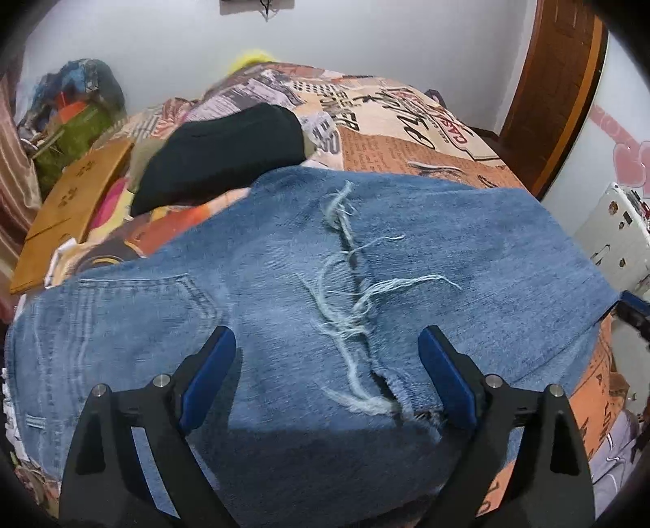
Prompt: What's the camera depth reading for pixel (x=401, y=198)?
[1] 13.6 in
[2] 6.5 in
Response: [2] 6.5 in

Prompt: Give the depth of pixel (x=354, y=468) relative to the camera.
[1] 2.9 in
[2] 1.4 in
Response: [1] 2.9 in

Prompt: Out of pixel (x=336, y=356) and pixel (x=437, y=210), which one is the farther away?
[1] pixel (x=437, y=210)
[2] pixel (x=336, y=356)
Response: [1] pixel (x=437, y=210)

Prompt: farther from camera: pixel (x=270, y=414) than pixel (x=398, y=141)?
[1] No
[2] Yes
Response: [1] No

Prompt: Measure the straight-line distance from pixel (x=401, y=198) to pixel (x=336, y=356).
[1] 15.0 in
[2] 27.4 in
[3] 4.5 in
[4] 8.2 in
Response: [3] 4.5 in

Prompt: Depth estimate for pixel (x=168, y=265), please.
[1] 25.2 in
[2] 10.2 in
[3] 6.5 in
[4] 16.0 in
Response: [3] 6.5 in

